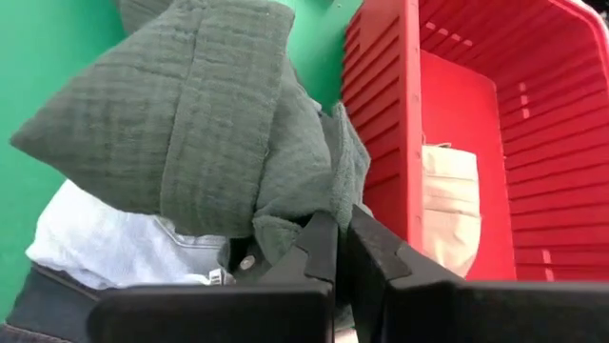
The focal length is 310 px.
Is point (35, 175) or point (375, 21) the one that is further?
point (375, 21)

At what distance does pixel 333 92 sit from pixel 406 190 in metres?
0.304

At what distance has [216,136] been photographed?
0.113 meters

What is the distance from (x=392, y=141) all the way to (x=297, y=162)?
0.270 meters

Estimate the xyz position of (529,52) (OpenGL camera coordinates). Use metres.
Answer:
(0.463, 0.242, -0.625)

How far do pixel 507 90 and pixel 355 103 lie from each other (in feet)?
1.423

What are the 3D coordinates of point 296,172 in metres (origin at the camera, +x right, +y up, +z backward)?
(-0.003, -0.001, -0.109)

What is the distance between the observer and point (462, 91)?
0.669 m

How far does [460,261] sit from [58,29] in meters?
0.636

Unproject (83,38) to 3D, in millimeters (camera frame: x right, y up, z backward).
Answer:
(-282, 170, -391)

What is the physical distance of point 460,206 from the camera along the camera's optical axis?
0.478m

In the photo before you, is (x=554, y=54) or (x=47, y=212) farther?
(x=554, y=54)

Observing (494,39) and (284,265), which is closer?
(284,265)

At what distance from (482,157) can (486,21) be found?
0.864ft

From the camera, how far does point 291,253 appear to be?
0.226 ft

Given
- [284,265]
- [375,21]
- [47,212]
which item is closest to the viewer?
[284,265]

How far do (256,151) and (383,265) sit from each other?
66mm

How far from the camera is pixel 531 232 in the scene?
0.574 m

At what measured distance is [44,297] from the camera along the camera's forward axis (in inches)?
11.92

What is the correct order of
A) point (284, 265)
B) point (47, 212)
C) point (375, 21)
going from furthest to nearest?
point (375, 21)
point (47, 212)
point (284, 265)

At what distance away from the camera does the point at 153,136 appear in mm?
110

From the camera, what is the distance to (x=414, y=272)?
6.0cm

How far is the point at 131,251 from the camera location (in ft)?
1.016
